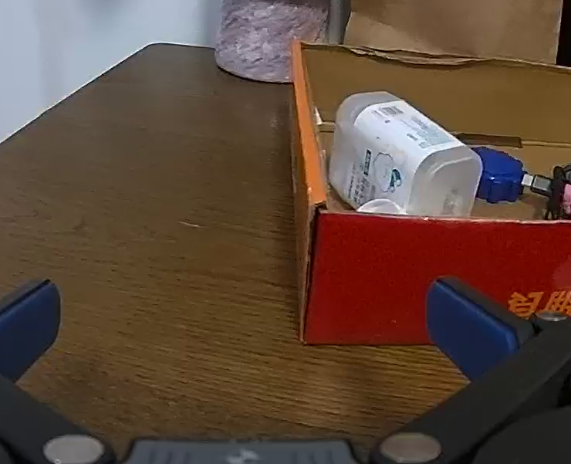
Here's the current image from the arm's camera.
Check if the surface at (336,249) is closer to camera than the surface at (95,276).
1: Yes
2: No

1

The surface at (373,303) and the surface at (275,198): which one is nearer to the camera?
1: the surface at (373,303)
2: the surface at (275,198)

1

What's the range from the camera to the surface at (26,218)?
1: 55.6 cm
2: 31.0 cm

2

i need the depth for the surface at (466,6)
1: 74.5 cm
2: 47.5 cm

2

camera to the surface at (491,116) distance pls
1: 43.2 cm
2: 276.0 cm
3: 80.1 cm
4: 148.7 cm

1

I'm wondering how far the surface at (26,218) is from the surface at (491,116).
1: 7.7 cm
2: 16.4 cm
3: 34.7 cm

3

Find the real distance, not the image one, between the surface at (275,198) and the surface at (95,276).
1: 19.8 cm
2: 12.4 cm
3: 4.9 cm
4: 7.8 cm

2

